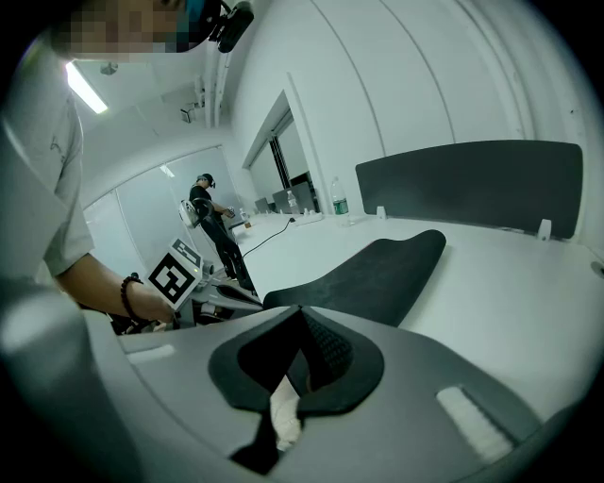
Operator: what is distance of point [189, 130] to the camera
Robot: Roughly 189.8 centimeters
Operator: What's the 3D distance point [281, 310] to point [370, 166]?
Robot: Roughly 61.6 centimeters
Operator: Please tell me whether point [281, 310] or point [244, 193] is farther from the camera.
Robot: Point [244, 193]
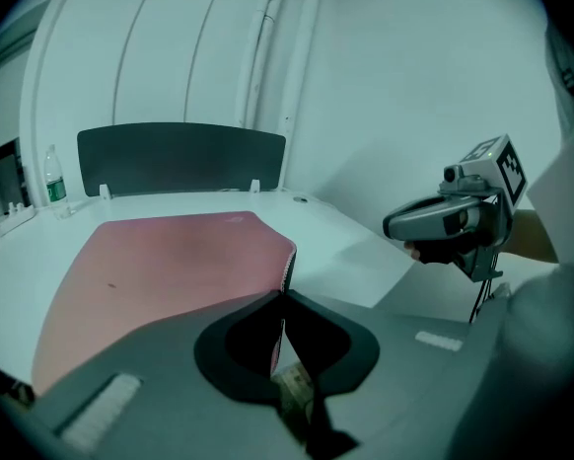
Operator: what is distance of point [366, 260] to the camera
Robot: Roughly 35.0 centimeters
Operator: What's the 3D distance point [366, 260] to point [161, 125]?
Robot: Roughly 72.2 centimeters
Operator: Please tell me whether point [145, 212] or point [308, 163] is farther from the camera.
Robot: Point [308, 163]
